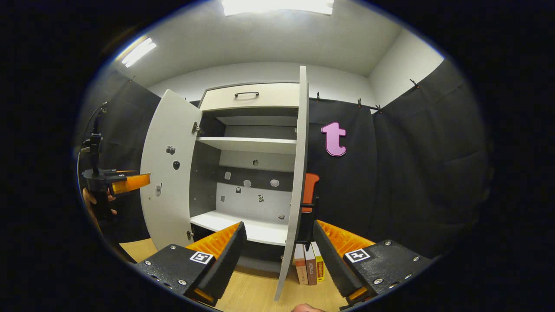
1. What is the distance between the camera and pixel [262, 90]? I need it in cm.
44.0 cm
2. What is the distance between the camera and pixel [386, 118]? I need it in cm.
60.1 cm
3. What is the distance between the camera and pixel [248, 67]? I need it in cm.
151.7 cm
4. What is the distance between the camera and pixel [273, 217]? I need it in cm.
62.2 cm
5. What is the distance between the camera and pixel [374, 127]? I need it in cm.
68.3 cm
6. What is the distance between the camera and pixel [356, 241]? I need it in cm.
7.0 cm
